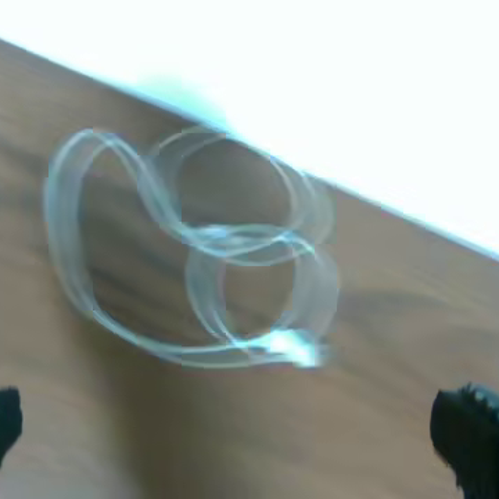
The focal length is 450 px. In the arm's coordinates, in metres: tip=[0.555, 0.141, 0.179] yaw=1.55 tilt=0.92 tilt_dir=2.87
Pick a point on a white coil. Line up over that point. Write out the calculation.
White coil: at (197, 257)
Going straight down, the gripper lands at: (128, 435)
Error right in the image: about 0.037 m
Error up in the image: about 0.116 m
Image right, in the arm's axes = (cos(yaw), sin(yaw)) = (cos(1.55), sin(1.55)) = (0.021, 1.000)
Image up, in the arm's axes = (-sin(yaw), cos(yaw)) = (-1.000, 0.021)
Move = error right * image right + error up * image up = 0.037 * (0.021, 1.000) + 0.116 * (-1.000, 0.021) = (-0.115, 0.039) m
Goal = tip + move = (0.555, 0.141) + (-0.115, 0.039) = (0.440, 0.180) m
Distance to move = sqrt((-0.115)^2 + 0.039^2) = 0.121 m
Lined up before the move (within 0.02 m)? 0.121 >= 0.02, so no
